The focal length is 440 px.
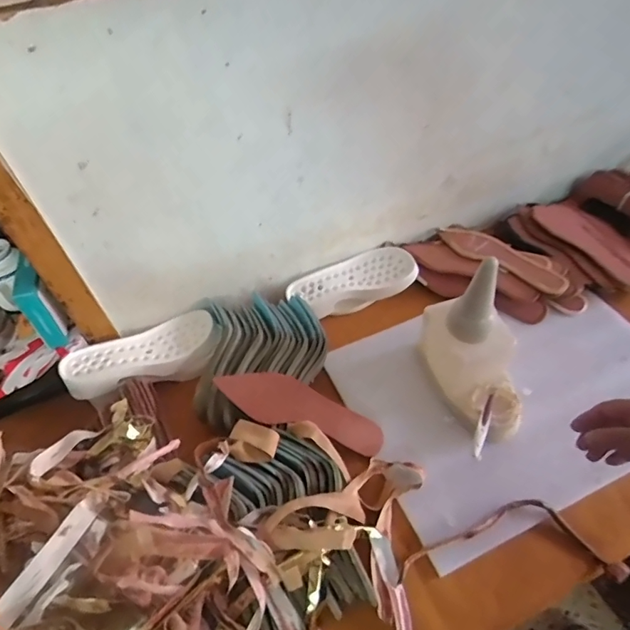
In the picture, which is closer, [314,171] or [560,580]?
[560,580]

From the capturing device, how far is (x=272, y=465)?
0.573m

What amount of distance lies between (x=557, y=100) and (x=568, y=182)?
1.634 feet

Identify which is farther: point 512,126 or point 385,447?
point 512,126

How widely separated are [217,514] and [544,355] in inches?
22.60

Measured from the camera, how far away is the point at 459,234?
0.893 m

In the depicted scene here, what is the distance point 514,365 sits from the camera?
28.14 inches

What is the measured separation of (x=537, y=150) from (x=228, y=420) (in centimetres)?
97.8

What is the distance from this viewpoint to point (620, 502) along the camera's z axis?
1.874 feet

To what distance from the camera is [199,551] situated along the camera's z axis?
45.2 centimetres

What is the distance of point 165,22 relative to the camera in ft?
1.664

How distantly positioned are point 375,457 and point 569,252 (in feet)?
1.841

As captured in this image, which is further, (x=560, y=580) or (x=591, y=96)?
(x=591, y=96)

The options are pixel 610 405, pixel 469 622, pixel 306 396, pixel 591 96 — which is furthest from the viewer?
pixel 591 96

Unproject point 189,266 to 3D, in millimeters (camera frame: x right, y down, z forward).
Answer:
(-213, -83, 747)

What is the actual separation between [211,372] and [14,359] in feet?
1.064

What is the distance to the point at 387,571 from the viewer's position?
548 millimetres

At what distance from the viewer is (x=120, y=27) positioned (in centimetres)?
49.2

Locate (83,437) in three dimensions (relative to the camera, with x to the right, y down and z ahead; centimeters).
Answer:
(-30.1, 15.9, 57.2)

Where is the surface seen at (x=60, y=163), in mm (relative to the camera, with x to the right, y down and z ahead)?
(-325, -193, 561)

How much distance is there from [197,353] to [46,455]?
0.833 ft

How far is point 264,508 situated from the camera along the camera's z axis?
541mm

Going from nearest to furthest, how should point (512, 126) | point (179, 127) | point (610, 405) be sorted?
point (610, 405) < point (179, 127) < point (512, 126)
